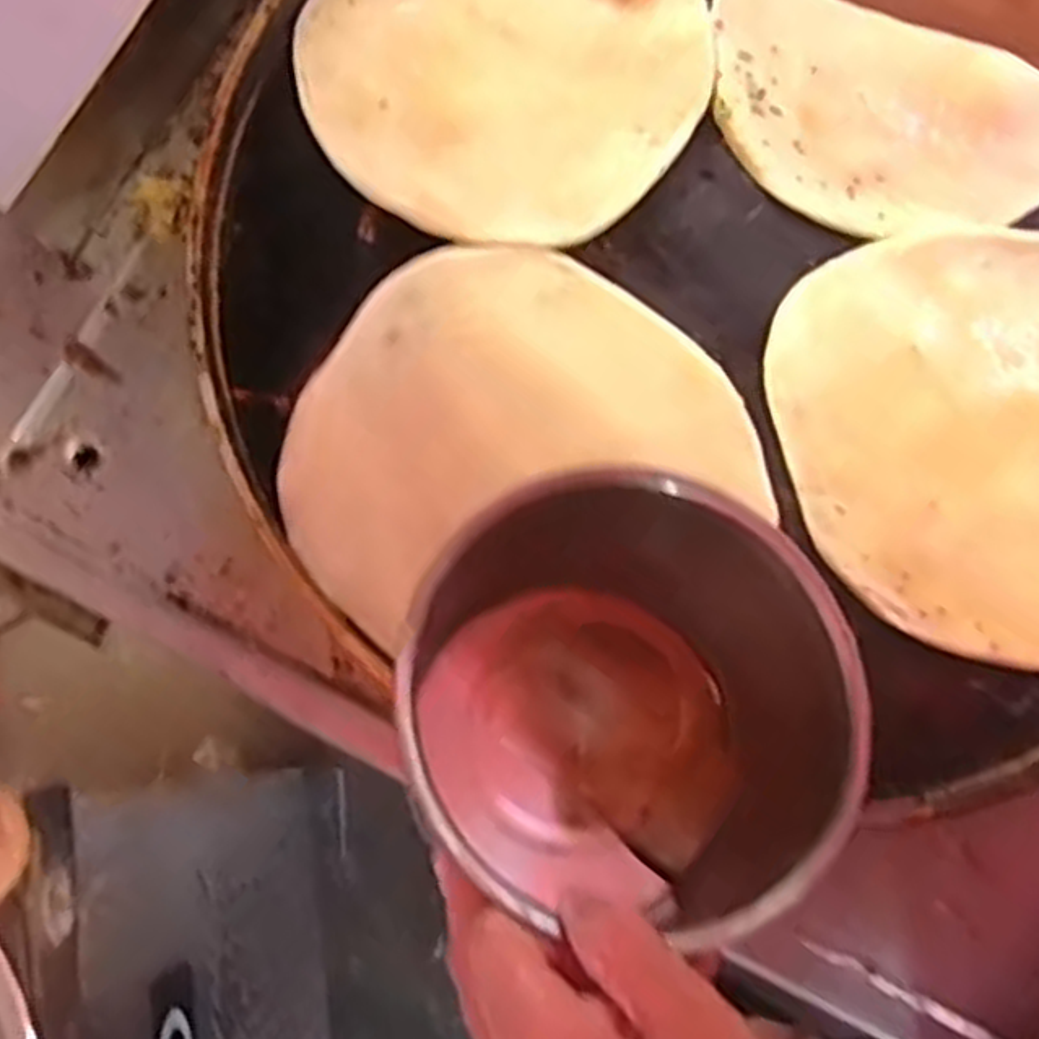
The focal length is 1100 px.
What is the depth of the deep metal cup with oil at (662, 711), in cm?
40.7
